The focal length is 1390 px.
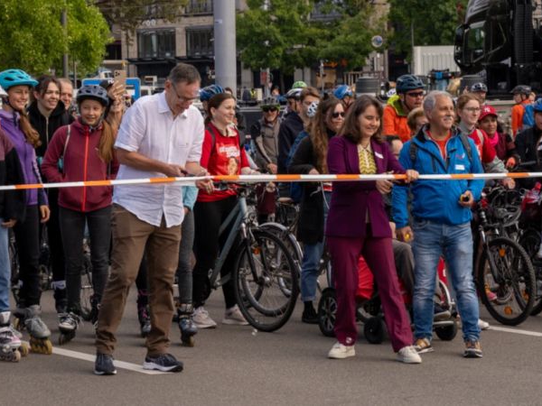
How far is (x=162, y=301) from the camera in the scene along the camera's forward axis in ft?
29.0

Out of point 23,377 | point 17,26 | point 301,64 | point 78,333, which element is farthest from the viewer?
point 301,64

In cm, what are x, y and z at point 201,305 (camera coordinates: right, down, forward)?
(-55, 81, 1098)

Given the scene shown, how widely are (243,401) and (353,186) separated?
1876mm

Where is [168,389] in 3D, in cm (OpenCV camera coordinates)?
(-61, 111, 827)

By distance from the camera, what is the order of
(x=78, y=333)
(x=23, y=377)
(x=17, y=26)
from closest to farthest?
(x=23, y=377)
(x=78, y=333)
(x=17, y=26)

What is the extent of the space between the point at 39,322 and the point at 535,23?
18.7 m

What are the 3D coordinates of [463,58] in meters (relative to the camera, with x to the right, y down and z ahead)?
(4.05, -3.05, 29.20)

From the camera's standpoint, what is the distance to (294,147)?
36.4 feet

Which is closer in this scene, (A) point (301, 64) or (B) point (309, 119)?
(B) point (309, 119)

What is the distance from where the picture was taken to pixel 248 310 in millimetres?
10914

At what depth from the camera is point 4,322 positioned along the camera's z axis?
9.33 meters

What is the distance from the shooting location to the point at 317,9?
2840 inches

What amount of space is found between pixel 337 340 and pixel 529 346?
4.44 feet

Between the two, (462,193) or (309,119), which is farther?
(309,119)

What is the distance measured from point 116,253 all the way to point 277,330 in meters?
2.39

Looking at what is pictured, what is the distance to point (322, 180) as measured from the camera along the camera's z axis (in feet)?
31.2

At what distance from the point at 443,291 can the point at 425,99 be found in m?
1.44

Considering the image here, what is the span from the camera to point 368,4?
69700mm

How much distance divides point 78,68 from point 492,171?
1738 inches

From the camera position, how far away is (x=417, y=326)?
9526mm

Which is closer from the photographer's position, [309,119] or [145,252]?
[145,252]

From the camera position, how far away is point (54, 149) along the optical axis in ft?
33.1
